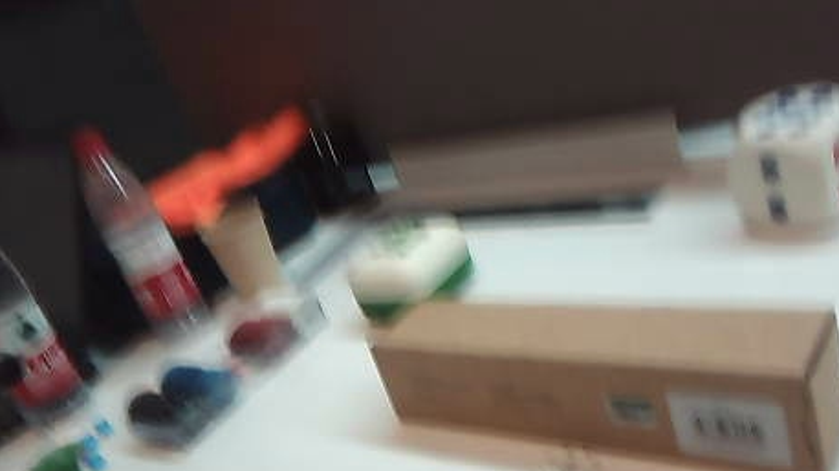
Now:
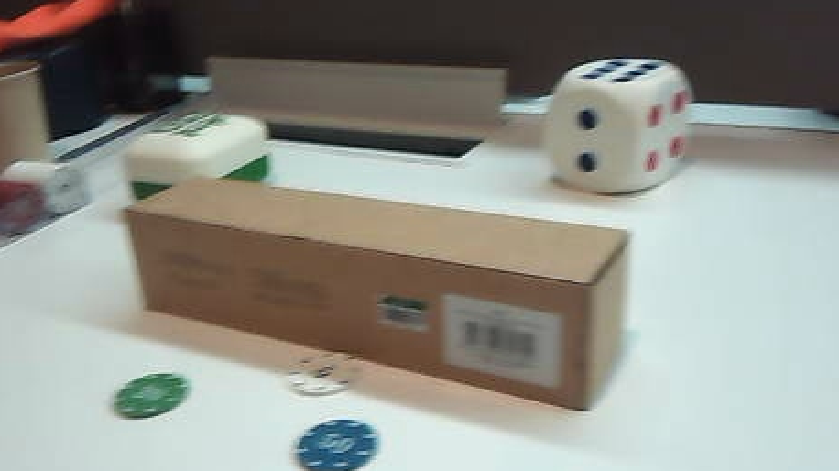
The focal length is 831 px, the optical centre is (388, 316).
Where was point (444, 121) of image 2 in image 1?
[621, 170]
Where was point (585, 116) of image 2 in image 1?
[768, 166]
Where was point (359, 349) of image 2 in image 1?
[595, 440]
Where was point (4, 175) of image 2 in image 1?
[260, 312]
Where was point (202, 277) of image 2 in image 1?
[446, 395]
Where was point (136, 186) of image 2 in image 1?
[365, 306]
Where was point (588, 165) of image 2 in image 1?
[779, 208]
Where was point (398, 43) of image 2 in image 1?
[566, 109]
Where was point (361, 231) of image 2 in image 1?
[580, 345]
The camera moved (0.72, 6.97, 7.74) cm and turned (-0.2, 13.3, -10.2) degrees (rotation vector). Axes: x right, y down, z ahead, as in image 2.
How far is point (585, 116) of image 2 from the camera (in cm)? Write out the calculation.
Match in image 1: (768, 166)
Lens distortion: small
Without the rotation = (768, 166) rotated by (0.2, -13.3, 10.2) degrees = (573, 223)
Shift in y = 223 - 116 = 107 px
Pixels from centre = 223 - 316 = -93 px
Depth = (focal length * move down - pixels from centre * move ahead) / shift = (831 * 6.97 - (-93) * 7.74) / 107 = (5792.07 - (-719.82)) / 107 = 6511.89 / 107 = 60.9 cm
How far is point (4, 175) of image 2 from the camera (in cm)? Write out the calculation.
Match in image 1: (260, 312)
Lens distortion: small
Without the rotation = (260, 312) rotated by (0.2, -13.3, 10.2) degrees = (56, 267)
Shift in y = 267 - 175 = 92 px
Pixels from centre = 267 - 316 = -49 px
Depth = (focal length * move down - pixels from centre * move ahead) / shift = (831 * 6.97 - (-49) * 7.74) / 92 = (5792.07 - (-379.26)) / 92 = 6171.33 / 92 = 67.1 cm
